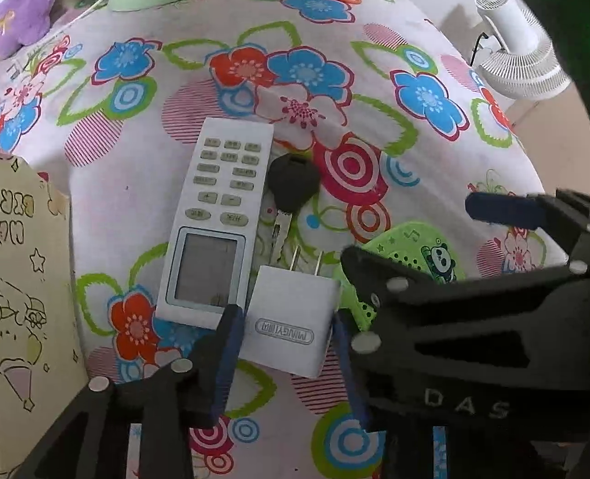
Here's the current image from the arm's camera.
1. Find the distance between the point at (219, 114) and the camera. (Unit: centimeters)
About 18.0 cm
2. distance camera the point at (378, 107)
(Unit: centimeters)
About 20.1 cm
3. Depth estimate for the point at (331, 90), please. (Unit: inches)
About 7.9 in
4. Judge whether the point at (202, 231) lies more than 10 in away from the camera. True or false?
False
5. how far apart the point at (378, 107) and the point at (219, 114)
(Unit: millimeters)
About 123 mm
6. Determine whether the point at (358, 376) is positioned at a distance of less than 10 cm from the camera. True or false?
True
